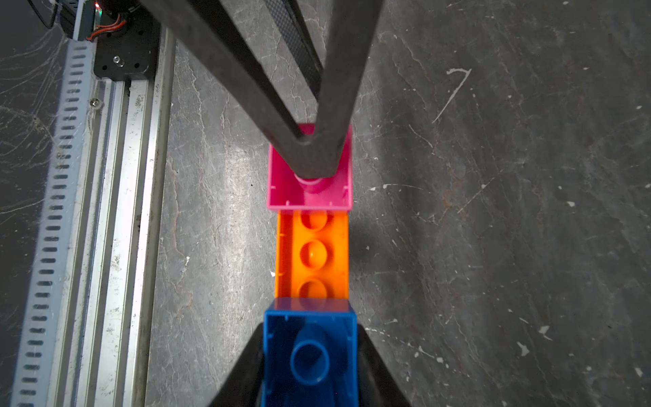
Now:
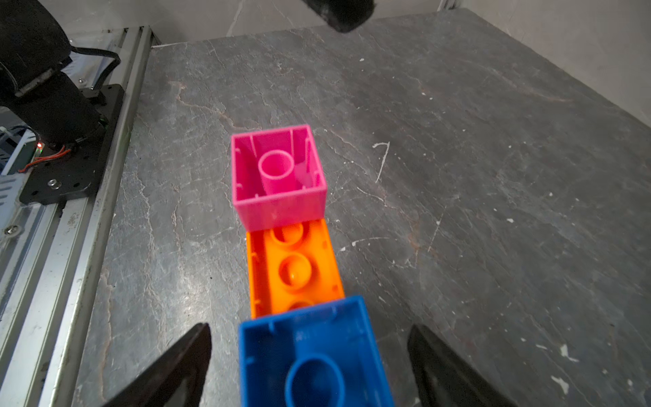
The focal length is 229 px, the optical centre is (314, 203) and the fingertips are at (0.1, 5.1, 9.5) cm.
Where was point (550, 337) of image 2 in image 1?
[538, 316]
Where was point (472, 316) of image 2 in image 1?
[472, 279]
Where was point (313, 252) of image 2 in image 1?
[332, 239]
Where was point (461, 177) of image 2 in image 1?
[541, 138]
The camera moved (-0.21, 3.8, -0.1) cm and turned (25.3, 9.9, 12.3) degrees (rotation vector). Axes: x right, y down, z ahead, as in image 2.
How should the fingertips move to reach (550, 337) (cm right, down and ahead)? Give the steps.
Same point in image 1: (538, 316)
Lens distortion: small
With the camera's turn undone = (538, 316) rotated by (-25.3, -9.9, -12.3) degrees = (554, 384)
Parallax in y = 384 - 337 = 47 px
Pixels from centre = 384 - 203 = 181 px
Depth = (focal length * move down - pixels from centre * move ahead) / parallax = (229 * 3.8 - 181 * (-0.1)) / 47 = (870.2 - (-18.1)) / 47 = 888.3 / 47 = 18.9 cm
Right of the camera: about 19.6 cm
Down from the camera: about 10.3 cm
Offset = (right, down, depth) - fingertips = (19.6, 10.3, 18.9) - (0.1, 5.1, 9.5) = (19.5, 5.2, 9.4) cm
Between the fingers? no
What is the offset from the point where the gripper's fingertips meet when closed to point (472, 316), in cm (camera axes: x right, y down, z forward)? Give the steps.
Same point in image 1: (472, 279)
Lens distortion: small
With the camera's turn undone = (472, 279) rotated by (-25.3, -9.9, -12.3) degrees = (473, 360)
Parallax in y = 360 - 316 = 44 px
Pixels from centre = 360 - 203 = 157 px
Depth = (focal length * move down - pixels from centre * move ahead) / parallax = (229 * 3.8 - 157 * (-0.1)) / 44 = (870.2 - (-15.7)) / 44 = 885.9 / 44 = 20.1 cm
Right of the camera: about 13.9 cm
Down from the camera: about 9.3 cm
Offset = (right, down, depth) - fingertips = (13.9, 9.3, 20.1) - (0.1, 5.1, 9.5) = (13.8, 4.2, 10.6) cm
Between the fingers? no
